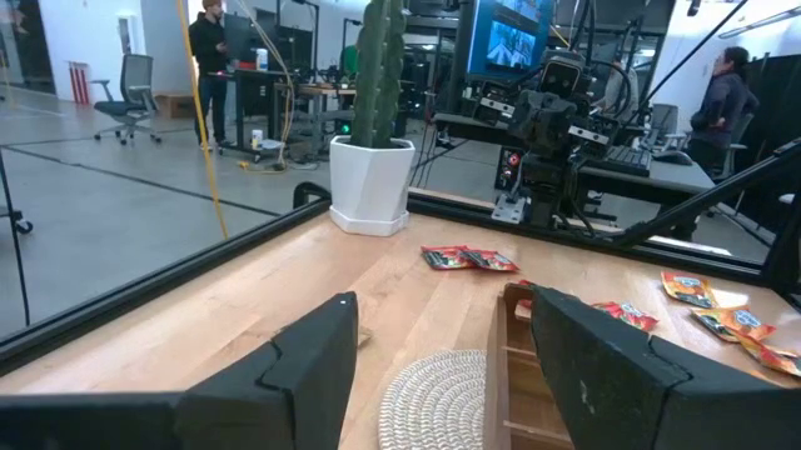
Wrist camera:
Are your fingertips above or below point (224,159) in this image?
below
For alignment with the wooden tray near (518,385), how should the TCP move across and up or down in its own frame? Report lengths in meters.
right 0.08, down 0.18
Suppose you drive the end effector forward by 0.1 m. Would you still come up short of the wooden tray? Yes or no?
yes
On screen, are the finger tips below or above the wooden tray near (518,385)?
above
